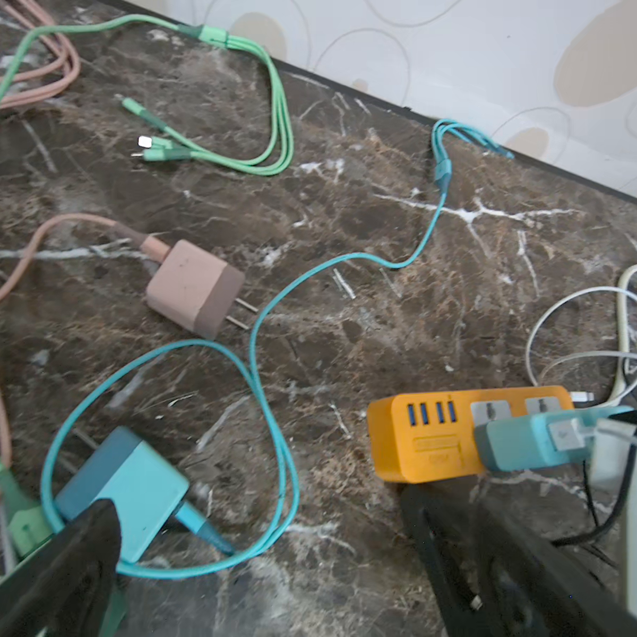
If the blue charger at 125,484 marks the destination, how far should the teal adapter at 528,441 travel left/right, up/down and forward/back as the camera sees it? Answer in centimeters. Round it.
Left: 21 cm; down: 1 cm; back: 2 cm
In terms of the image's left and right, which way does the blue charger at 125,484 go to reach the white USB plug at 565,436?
Right
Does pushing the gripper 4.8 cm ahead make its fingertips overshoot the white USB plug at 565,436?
Nope
